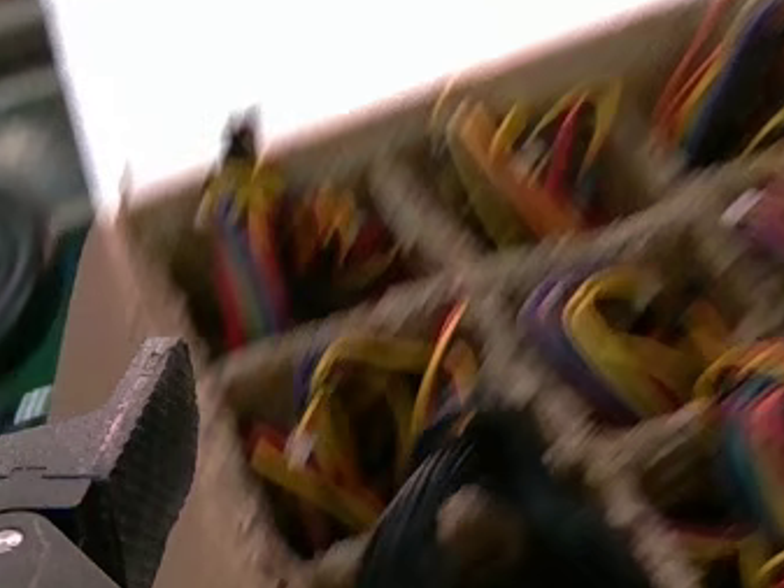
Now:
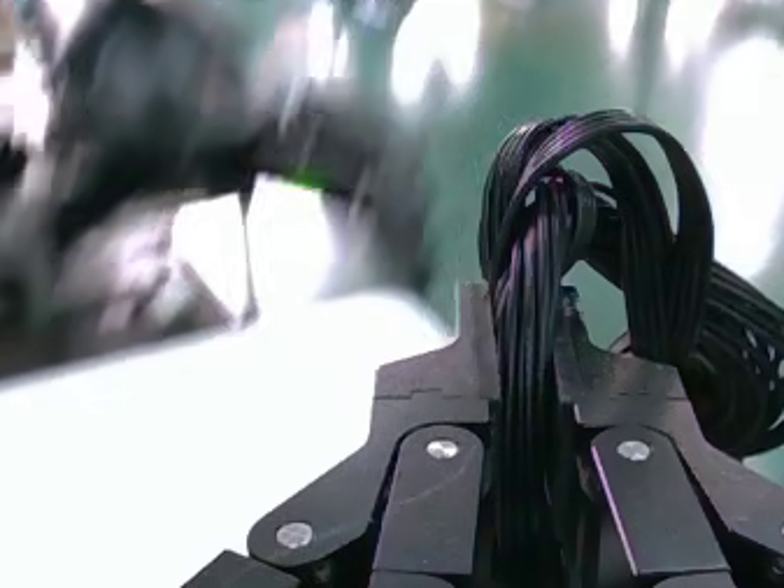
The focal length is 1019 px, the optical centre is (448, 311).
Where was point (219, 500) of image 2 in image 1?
[370, 34]
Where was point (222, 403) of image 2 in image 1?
out of view
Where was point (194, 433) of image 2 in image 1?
out of view
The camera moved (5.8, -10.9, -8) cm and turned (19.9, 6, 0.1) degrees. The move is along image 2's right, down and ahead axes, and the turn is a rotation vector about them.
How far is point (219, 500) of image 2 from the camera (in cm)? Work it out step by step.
In image 1: (370, 34)
Lens distortion: small
Corrected for the turn = (370, 34) rotated by (-19.9, -6, -0.1) degrees = (264, 394)
Disparity in y = 394 - 500 = -106 px
Pixels from centre = 394 - 311 = 83 px
Depth = (focal length · move down - pixels from centre · move ahead) / disparity = (1019 · (-10.9) - 83 · (-8)) / (-106) = (-11107.1 - (-664)) / (-106) = -10443.1 / (-106) = 98.5 cm
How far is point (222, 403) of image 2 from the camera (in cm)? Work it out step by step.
In image 1: out of view, so can't triangulate
Estimated depth ≈ 110.7 cm
